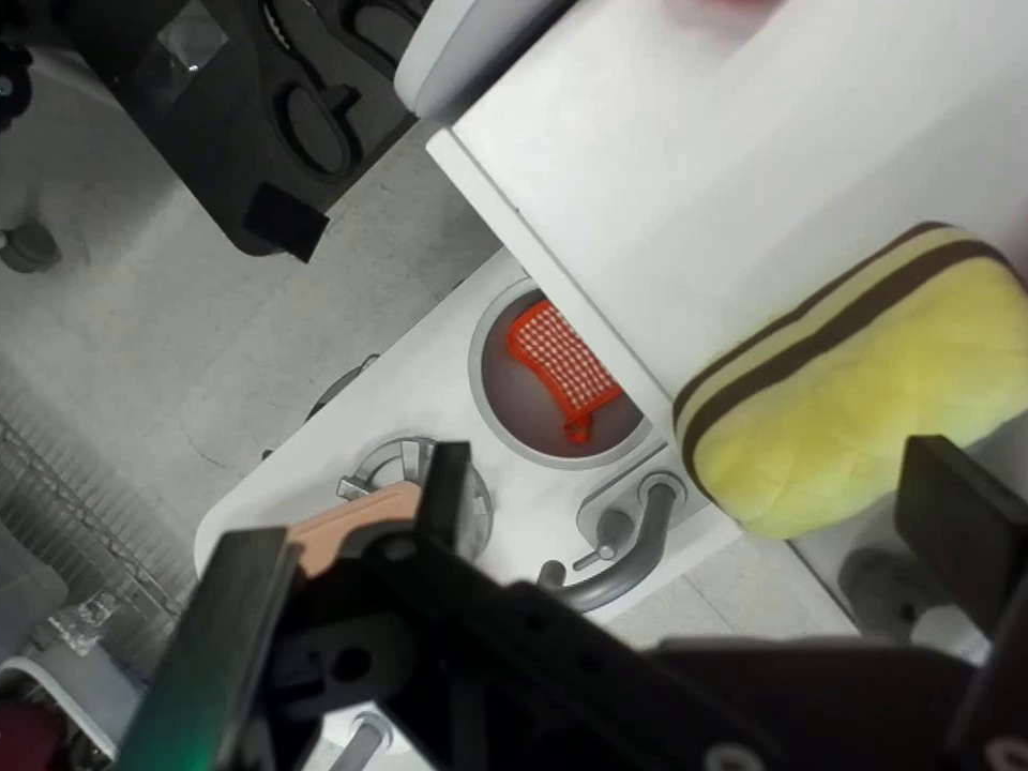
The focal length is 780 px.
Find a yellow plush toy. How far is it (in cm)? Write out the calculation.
Pixel: (908, 351)
Endpoints: (701, 488), (1021, 286)
Span in the image = sqrt((1021 - 701)**2 + (488 - 286)**2) = 378 px
Actual span ~ 8.4 cm
Depth = focal length * actual span / span in the image = 780 * 8.4 / 378 = 17.3 cm
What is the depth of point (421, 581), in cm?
10.6
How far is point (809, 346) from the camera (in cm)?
18.5
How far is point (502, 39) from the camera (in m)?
0.223
